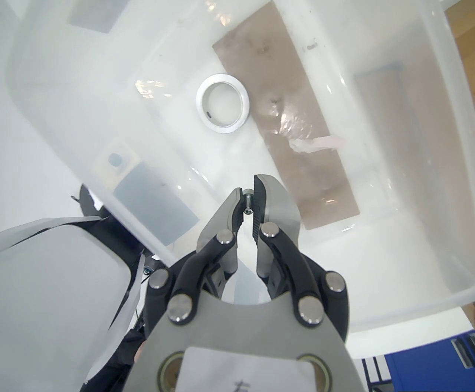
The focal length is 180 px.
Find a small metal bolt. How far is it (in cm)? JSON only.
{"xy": [248, 203], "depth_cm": 12.2}
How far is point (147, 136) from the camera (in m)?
0.191
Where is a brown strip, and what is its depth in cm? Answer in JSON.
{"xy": [293, 122], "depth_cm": 16.7}
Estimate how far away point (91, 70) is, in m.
0.148
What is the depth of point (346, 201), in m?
0.193
